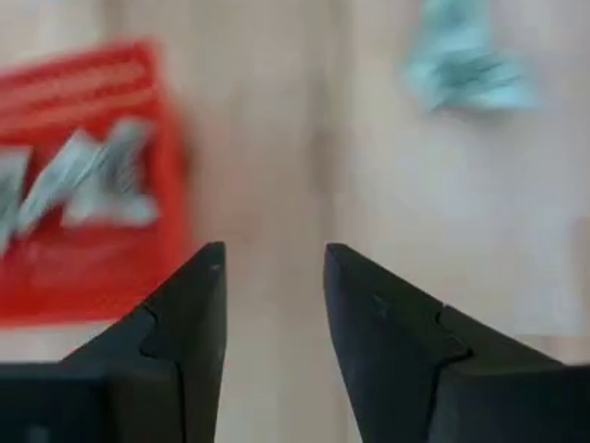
How far in the gripper's pointing direction does the red basket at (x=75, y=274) lie beyond the fingertips?
12.2cm along the approach axis.
Determine if the red basket is positioned left of the end effector. Answer yes or no.
Yes.
Compute the up-down displacement of the red basket from the gripper's pointing axis in the gripper's own frame.
Shift 7.6cm down to line up.
